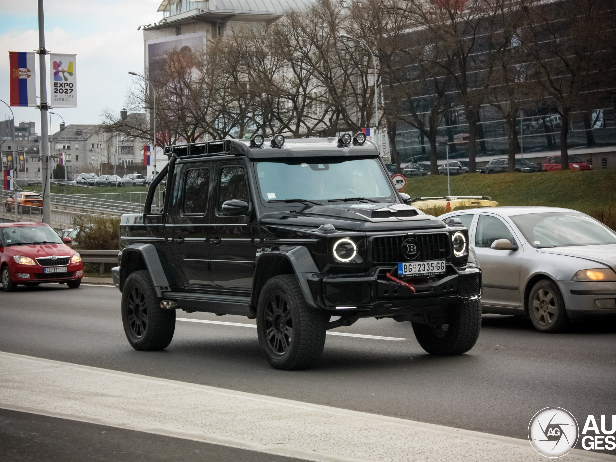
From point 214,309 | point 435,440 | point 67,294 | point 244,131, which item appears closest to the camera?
point 435,440

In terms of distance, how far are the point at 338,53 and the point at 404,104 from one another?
5129mm

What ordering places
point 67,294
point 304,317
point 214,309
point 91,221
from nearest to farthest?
1. point 304,317
2. point 214,309
3. point 67,294
4. point 91,221

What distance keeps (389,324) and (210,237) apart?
3970 millimetres

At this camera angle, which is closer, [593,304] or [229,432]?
[229,432]

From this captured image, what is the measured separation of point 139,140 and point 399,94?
3012 cm

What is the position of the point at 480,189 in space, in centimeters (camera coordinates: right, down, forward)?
(1004, -239, 5193)

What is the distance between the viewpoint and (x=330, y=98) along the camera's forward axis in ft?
176

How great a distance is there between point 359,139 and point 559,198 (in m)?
38.9

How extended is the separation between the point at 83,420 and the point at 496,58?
44.8 metres

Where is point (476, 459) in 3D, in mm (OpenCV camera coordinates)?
(896, 1217, 4757)

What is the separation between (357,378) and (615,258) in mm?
4194

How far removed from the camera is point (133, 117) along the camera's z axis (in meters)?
68.3

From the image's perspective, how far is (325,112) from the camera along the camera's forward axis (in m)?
54.6

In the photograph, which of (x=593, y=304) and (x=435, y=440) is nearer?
(x=435, y=440)

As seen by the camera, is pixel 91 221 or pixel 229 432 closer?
pixel 229 432

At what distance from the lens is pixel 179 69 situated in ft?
196

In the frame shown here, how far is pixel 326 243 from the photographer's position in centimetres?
769

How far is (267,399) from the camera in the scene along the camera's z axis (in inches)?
261

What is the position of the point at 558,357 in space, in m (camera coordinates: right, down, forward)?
(2.45, 1.24, 8.76)

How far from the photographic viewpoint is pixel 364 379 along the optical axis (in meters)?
7.80

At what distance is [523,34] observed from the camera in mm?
46429

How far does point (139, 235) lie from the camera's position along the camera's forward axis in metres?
10.5
